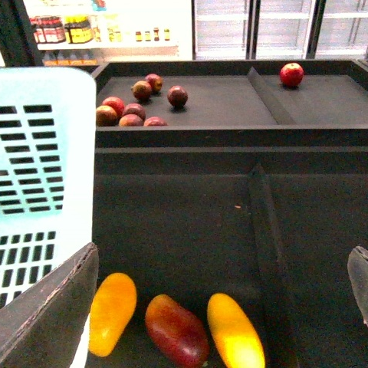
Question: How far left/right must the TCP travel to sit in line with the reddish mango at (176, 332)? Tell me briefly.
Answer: 1.5 inches to the left, more or less.

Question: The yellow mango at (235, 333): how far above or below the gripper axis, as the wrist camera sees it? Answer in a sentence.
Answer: It's 12.4 inches down.

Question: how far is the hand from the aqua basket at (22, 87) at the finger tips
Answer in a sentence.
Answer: It measures 10.8 inches.

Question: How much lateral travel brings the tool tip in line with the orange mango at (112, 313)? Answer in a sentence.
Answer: That's 5.1 inches to the left.

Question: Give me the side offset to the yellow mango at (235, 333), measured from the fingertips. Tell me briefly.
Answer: 1.7 inches to the right, roughly.

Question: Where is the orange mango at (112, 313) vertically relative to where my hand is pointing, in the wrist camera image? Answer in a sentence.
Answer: Go 11.8 inches down.

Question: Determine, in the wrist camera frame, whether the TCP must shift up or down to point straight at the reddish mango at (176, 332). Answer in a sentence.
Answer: Move the hand down.

